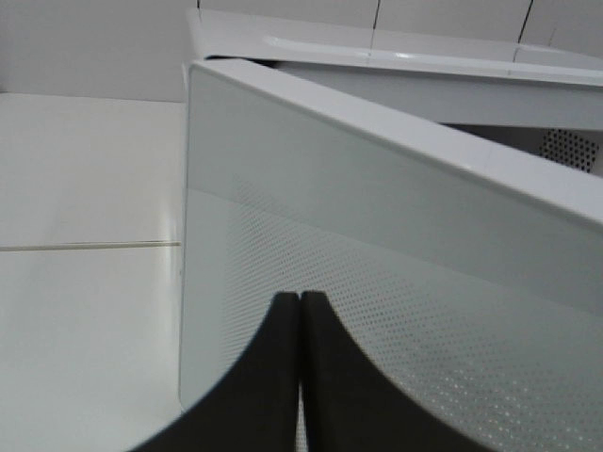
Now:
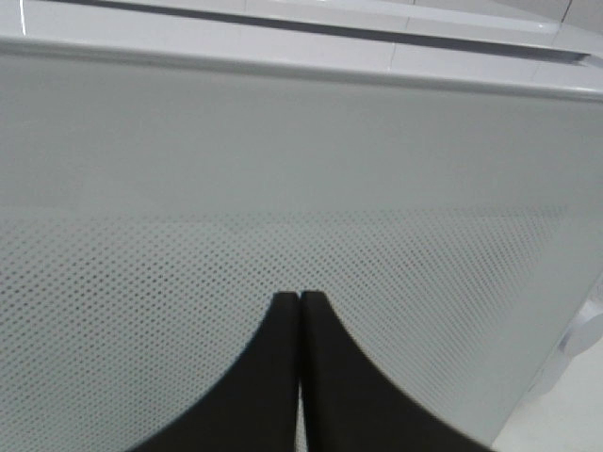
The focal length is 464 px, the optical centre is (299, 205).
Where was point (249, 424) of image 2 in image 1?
on the gripper
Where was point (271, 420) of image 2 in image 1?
on the gripper
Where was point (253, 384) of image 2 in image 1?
on the gripper
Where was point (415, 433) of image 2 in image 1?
on the gripper
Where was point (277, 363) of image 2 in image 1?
on the gripper
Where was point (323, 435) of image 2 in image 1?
on the gripper
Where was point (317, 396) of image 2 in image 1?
on the gripper
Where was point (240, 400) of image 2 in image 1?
on the gripper
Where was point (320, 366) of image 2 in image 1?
on the gripper
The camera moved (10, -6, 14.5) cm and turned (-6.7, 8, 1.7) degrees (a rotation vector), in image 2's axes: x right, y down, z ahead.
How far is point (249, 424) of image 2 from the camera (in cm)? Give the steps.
Match in image 1: it moves with the camera, so can't triangulate
Estimated depth ≈ 6.5 cm
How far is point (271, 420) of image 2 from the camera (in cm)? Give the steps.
Match in image 1: it moves with the camera, so can't triangulate
Estimated depth ≈ 6.5 cm
